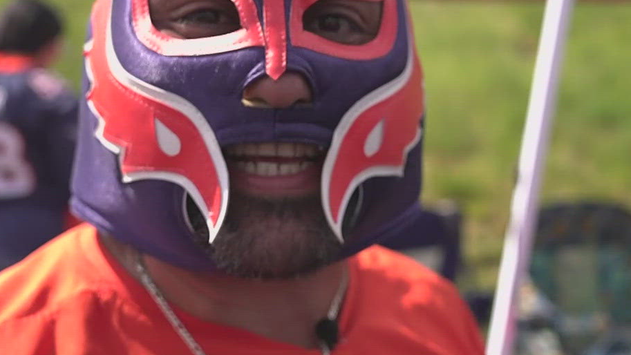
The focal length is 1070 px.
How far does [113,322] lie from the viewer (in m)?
1.16

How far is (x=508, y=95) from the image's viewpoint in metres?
11.1

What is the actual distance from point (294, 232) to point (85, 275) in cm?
25

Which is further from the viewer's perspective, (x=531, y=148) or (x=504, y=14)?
(x=504, y=14)

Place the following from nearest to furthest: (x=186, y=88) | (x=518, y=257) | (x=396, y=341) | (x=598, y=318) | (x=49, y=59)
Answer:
(x=186, y=88)
(x=396, y=341)
(x=518, y=257)
(x=49, y=59)
(x=598, y=318)

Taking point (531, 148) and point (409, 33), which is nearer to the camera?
point (409, 33)

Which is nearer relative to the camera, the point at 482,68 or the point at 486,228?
the point at 486,228

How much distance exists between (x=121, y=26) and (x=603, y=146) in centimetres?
937

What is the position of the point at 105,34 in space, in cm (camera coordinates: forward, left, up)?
(120, 23, 16)

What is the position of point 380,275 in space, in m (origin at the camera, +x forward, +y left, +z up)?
(1.48, -0.09, -0.14)

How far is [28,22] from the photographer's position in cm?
342

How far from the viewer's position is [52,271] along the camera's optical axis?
3.97 feet

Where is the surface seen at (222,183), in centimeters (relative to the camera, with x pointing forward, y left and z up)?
(111, 10, -1)

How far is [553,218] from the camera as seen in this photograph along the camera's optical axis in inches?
192

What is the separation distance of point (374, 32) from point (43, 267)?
1.51ft

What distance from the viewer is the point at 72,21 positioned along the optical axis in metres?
12.8

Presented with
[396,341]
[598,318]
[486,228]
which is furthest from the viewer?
[486,228]

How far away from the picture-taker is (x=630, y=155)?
9792mm

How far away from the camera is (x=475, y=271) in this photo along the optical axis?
7.72m

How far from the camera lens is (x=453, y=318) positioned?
4.85ft

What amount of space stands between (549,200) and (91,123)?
27.3 feet

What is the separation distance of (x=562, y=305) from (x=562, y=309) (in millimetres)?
17

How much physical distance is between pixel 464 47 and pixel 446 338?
448 inches
